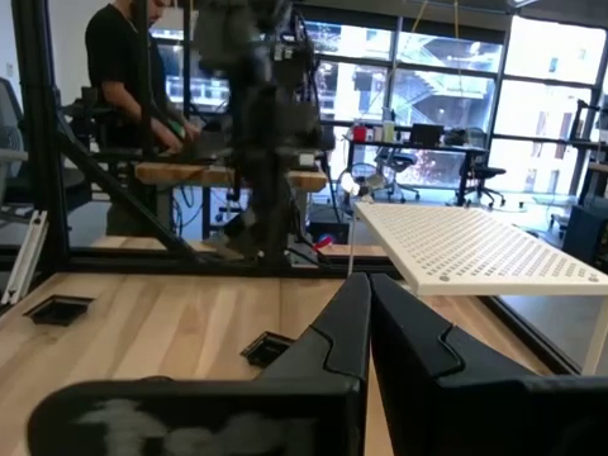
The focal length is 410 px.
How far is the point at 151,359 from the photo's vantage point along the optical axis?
507 mm

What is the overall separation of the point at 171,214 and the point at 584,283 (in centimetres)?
169.6

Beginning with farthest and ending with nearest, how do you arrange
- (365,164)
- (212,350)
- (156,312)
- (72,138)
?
(365,164), (72,138), (156,312), (212,350)

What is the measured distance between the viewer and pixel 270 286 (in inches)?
28.07

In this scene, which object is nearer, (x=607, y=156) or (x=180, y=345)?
(x=180, y=345)

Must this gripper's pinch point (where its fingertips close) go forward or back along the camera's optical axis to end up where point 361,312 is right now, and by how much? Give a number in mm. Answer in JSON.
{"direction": "back", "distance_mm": 28}

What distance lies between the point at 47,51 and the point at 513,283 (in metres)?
0.710

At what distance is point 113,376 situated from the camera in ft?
1.554

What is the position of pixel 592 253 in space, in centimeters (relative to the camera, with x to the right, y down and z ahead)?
(227.3, 20.5, 304.6)

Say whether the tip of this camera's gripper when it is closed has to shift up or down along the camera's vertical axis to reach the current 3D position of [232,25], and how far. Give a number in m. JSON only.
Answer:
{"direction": "up", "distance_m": 0.223}

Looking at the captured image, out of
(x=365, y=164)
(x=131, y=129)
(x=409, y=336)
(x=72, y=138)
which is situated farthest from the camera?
(x=365, y=164)

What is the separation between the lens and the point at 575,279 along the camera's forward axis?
411 mm

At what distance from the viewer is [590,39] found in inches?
168.49

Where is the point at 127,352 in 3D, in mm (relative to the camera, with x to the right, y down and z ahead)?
(-213, 152, 519)

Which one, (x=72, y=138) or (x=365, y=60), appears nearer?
(x=72, y=138)

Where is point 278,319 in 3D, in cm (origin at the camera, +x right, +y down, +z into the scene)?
(-3.7, 13.4, 61.0)

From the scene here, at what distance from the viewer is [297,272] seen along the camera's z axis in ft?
2.474

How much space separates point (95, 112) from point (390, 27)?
11.425 feet

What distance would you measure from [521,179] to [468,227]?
4790 millimetres

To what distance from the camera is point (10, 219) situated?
236.9cm

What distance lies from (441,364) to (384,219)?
54.3 cm

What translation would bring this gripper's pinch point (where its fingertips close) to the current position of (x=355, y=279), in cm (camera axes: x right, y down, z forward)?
(-0.7, -0.5, -0.8)

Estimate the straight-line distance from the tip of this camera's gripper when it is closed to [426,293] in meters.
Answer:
0.298

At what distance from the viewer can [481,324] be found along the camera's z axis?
24.29 inches

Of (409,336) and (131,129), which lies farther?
(131,129)

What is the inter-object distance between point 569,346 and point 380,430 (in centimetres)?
220.3

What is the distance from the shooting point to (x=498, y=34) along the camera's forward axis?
4.353 m
